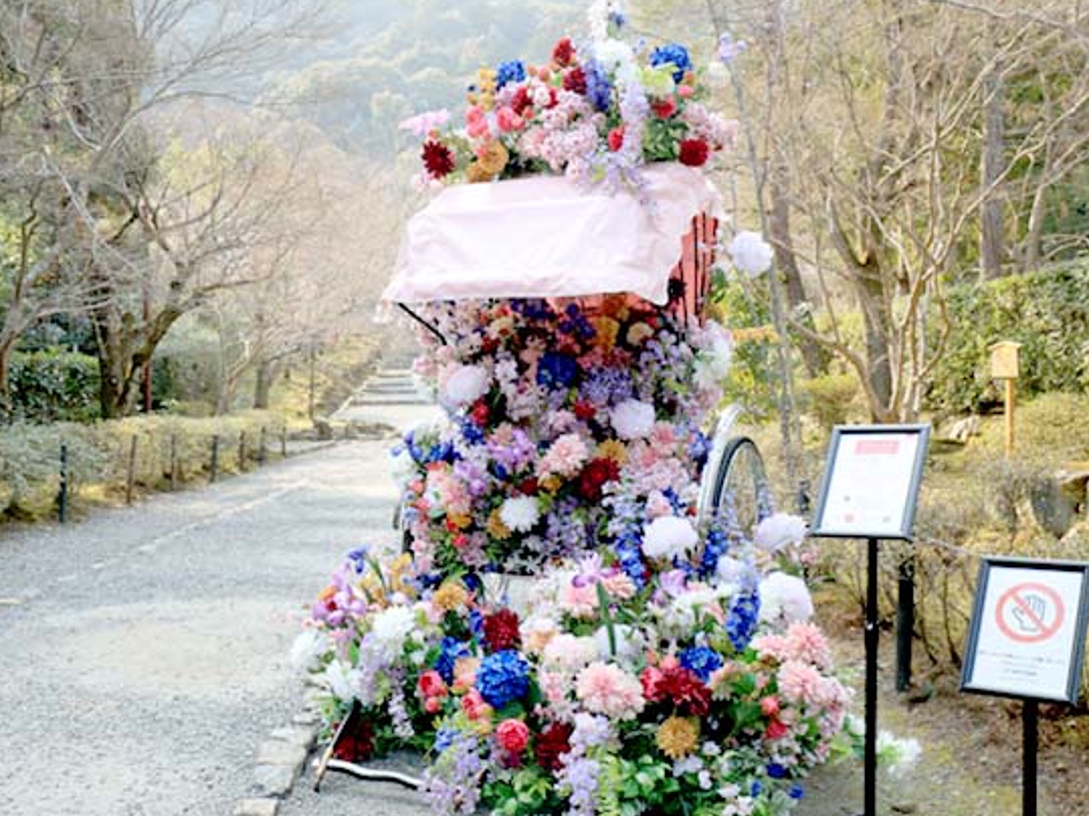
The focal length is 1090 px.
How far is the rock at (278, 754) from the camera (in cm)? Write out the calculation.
Opposite edges: (258, 751), (307, 755)
Real size ~ 18.2 cm
Size in pixels = sqrt((307 - 258)**2 + (755 - 751)**2) = 49 px
Depth = focal length * real size / size in pixels = 1090 * 18.2 / 49 = 404.9 cm
